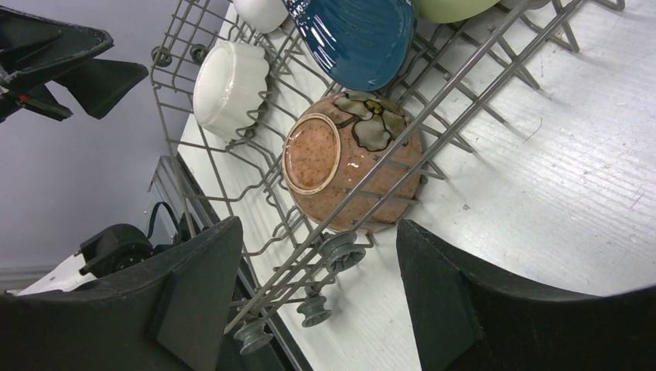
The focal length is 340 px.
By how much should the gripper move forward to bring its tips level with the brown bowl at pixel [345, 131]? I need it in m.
Approx. 0.109 m.
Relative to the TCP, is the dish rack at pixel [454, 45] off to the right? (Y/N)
Y.
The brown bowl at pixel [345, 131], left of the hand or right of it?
Right.
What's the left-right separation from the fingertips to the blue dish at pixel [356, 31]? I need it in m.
Right: 0.029 m.
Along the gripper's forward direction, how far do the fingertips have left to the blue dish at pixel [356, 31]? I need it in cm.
Approx. 19.9 cm.
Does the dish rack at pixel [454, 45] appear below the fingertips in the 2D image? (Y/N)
N.
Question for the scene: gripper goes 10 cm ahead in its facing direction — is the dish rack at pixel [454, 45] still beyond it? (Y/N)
Y.
